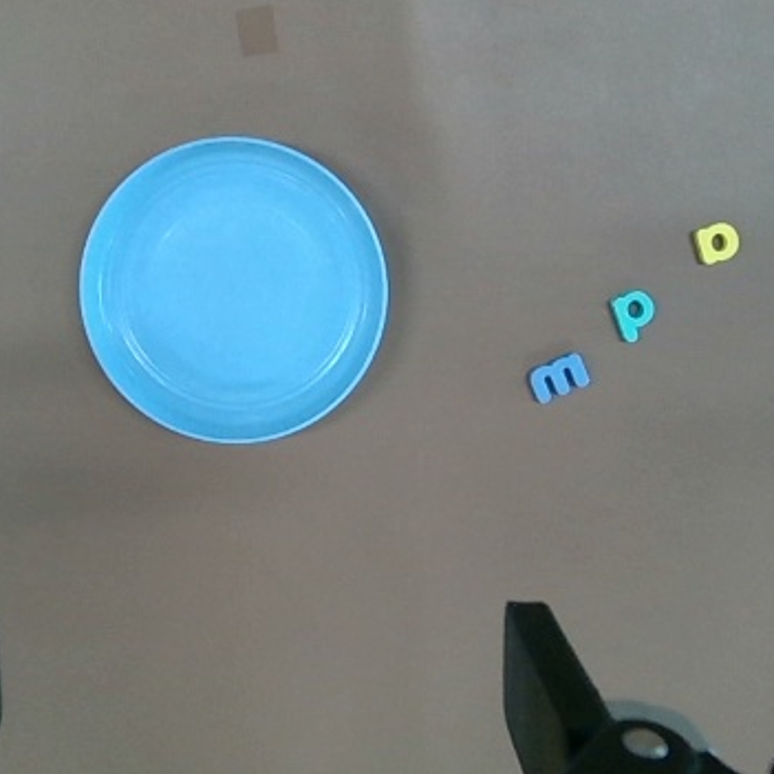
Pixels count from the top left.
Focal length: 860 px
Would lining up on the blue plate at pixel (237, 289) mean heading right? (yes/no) no
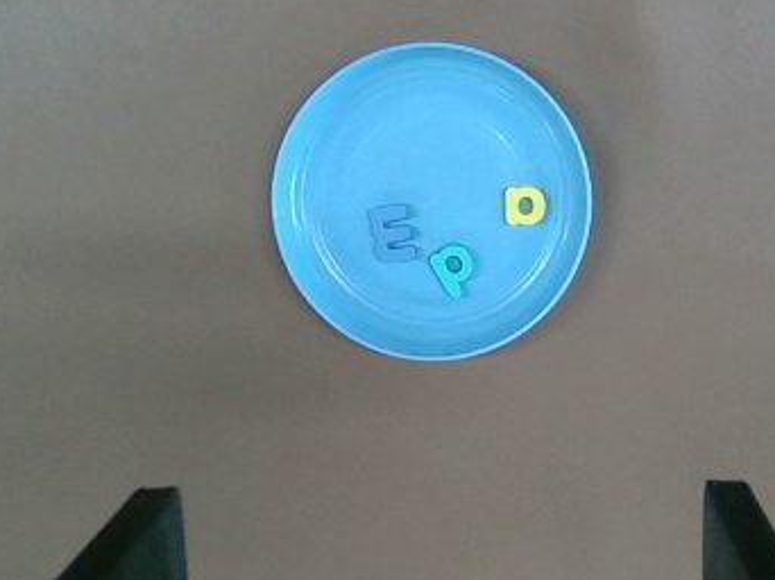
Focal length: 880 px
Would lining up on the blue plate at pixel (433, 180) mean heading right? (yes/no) no
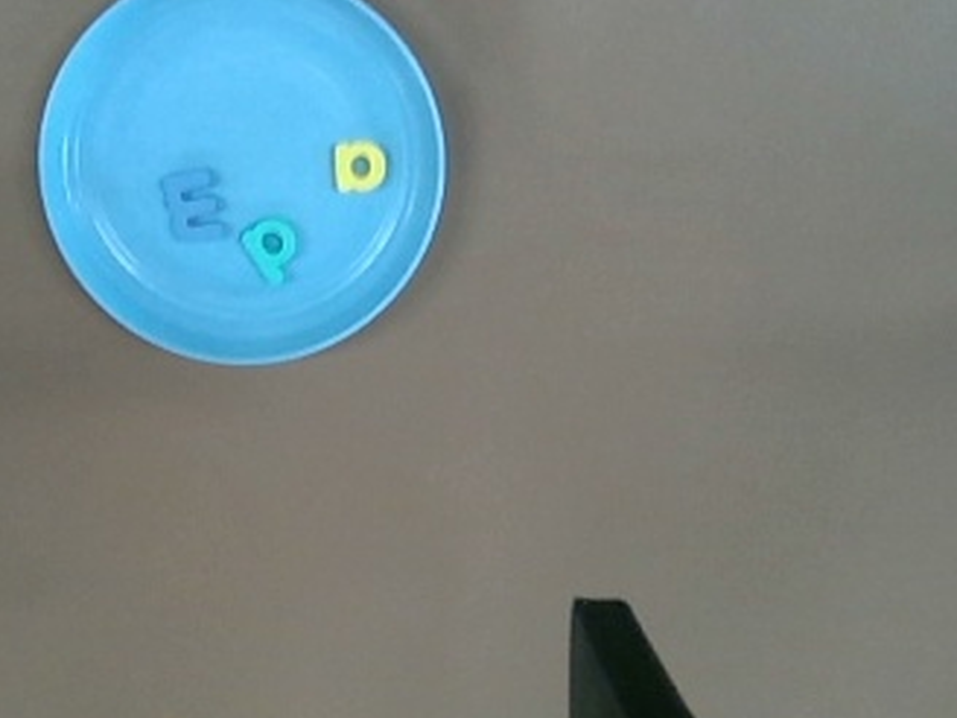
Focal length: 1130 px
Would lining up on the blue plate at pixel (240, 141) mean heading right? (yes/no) no
